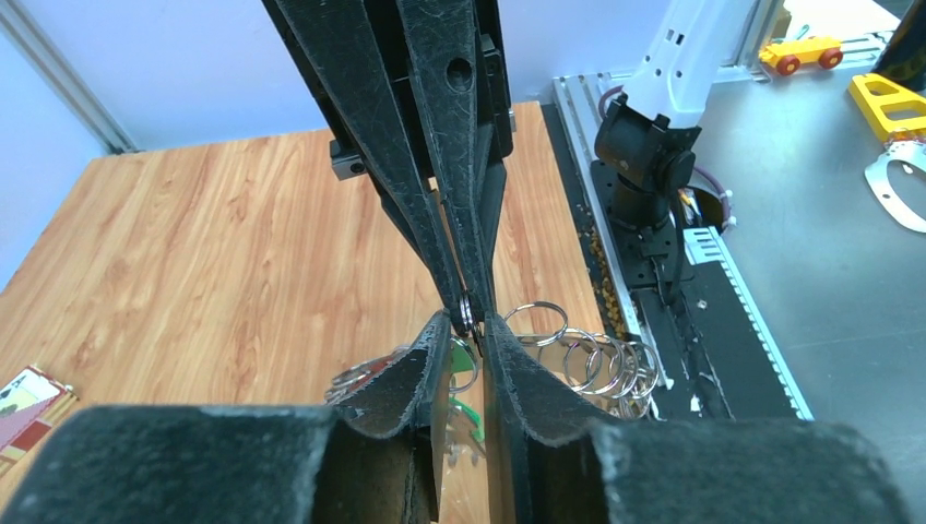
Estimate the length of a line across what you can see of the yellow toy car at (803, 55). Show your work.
Physical span ≈ 10.6 cm
Endpoints: (763, 62), (839, 50)
Span in the image = √((839 − 763)² + (62 − 50)²) = 77 px
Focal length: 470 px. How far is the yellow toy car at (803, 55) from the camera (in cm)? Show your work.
Distance = focal length × physical span ÷ span in the image = 470 × 10.6 ÷ 77 = 64.7 cm
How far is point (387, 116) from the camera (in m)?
0.140
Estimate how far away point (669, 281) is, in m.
0.487
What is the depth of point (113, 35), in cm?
65.3
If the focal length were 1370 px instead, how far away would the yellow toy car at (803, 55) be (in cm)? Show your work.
Distance = focal length × physical span ÷ span in the image = 1370 × 10.6 ÷ 77 = 188.6 cm
